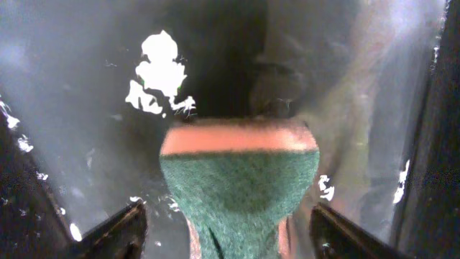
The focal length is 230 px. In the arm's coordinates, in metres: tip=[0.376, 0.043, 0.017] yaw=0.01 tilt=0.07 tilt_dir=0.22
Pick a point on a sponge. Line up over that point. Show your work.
Sponge: at (237, 179)
Where the gripper would land: (227, 214)
Error right in the image ≈ 0.002 m
Error up in the image ≈ 0.024 m
Image right, in the arm's axes = (cos(yaw), sin(yaw)) = (cos(0.01), sin(0.01)) = (1.000, 0.010)
Image up, in the arm's axes = (-sin(yaw), cos(yaw)) = (-0.010, 1.000)
Move = error right × image right + error up × image up = 0.002 × (1.000, 0.010) + 0.024 × (-0.010, 1.000) = (0.002, 0.024) m
New position = tip + move = (0.376, 0.043) + (0.002, 0.024) = (0.378, 0.067) m
Distance to move = √(0.002² + 0.024²) = 0.024 m
Already lined up (within 0.02 m)? 0.024 ≥ 0.02, so no
